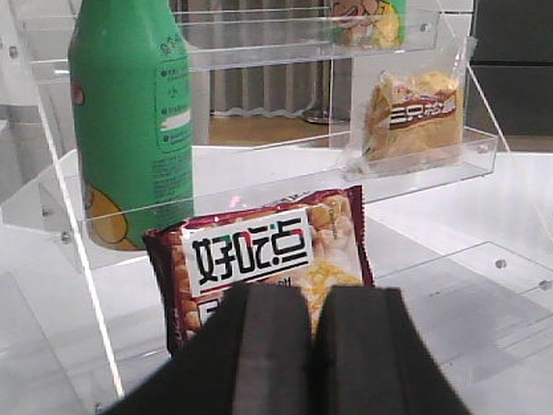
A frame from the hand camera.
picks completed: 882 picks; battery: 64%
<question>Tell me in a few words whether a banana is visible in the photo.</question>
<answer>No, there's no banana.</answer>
<question>distance camera the green bottle at (130, 81)
Use inches. A rough figure will do. Answer in JSON.</question>
<answer>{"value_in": 14}</answer>
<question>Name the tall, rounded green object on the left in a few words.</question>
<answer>A green bottle</answer>
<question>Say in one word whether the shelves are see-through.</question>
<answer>Yes</answer>
<question>quick check: the spot at pixel (104, 31) or the bread at (414, 114) closer to cam? Answer in JSON.</question>
<answer>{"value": "spot at pixel (104, 31)"}</answer>
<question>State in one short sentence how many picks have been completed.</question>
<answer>882 picks have been completed.</answer>
<question>Camera distance of the maroon cracker packet at (271, 260) (inches)? A rough figure will do. Answer in JSON.</question>
<answer>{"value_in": 15}</answer>
